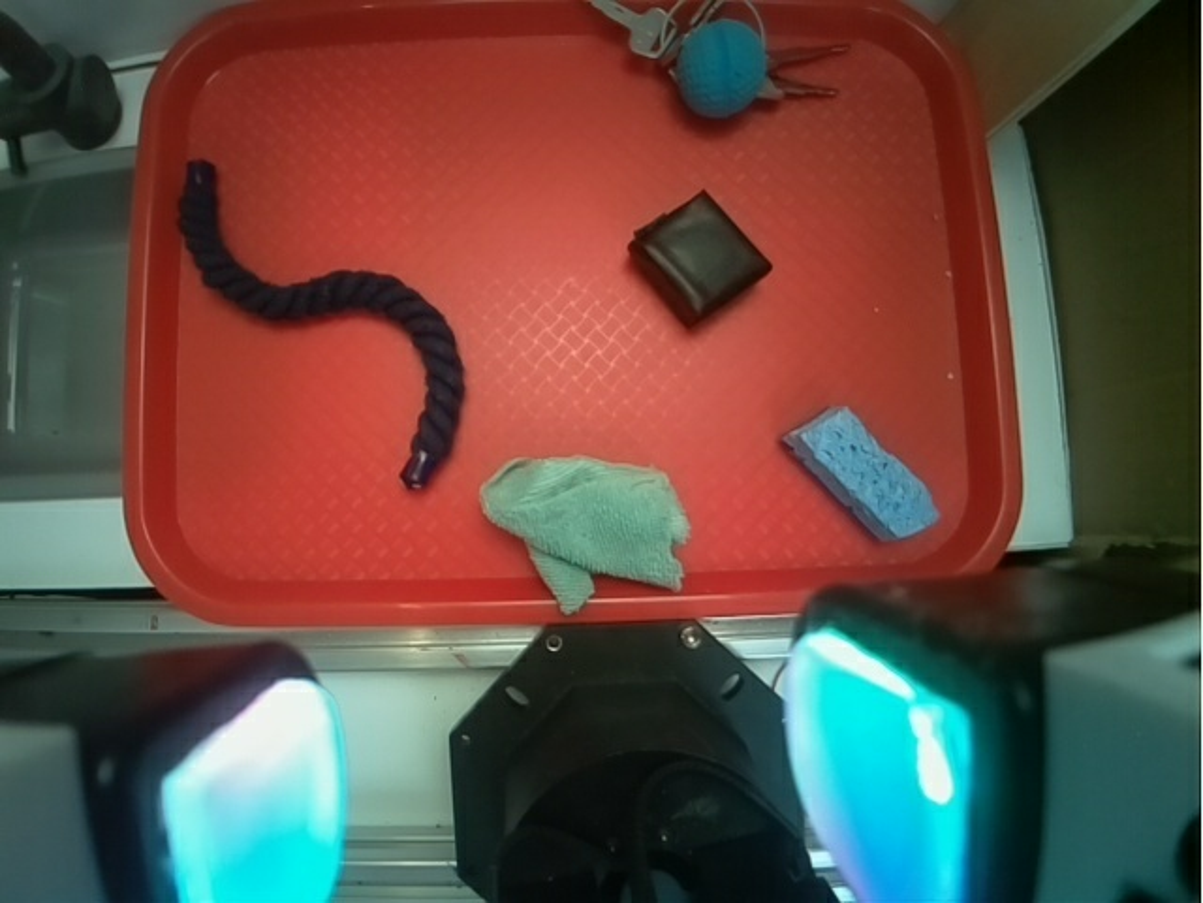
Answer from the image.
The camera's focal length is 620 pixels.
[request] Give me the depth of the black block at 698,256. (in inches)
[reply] 10.4 in
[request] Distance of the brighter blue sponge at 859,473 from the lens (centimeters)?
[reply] 26.6 cm
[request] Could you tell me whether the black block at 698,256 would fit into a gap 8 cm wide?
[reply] yes
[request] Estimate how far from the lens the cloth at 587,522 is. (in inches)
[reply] 10.0 in
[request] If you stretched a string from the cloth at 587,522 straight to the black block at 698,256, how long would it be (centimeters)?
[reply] 12.3 cm
